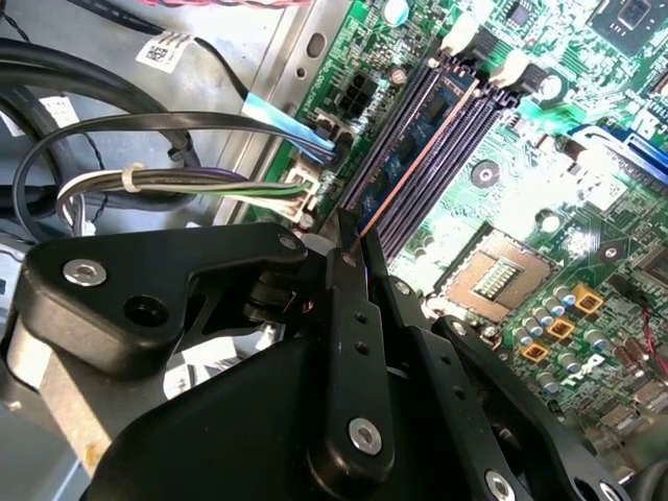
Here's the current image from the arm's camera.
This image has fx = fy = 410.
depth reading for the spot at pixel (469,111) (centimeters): 15.5
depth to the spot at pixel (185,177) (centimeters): 12.0
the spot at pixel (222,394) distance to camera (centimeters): 6.7
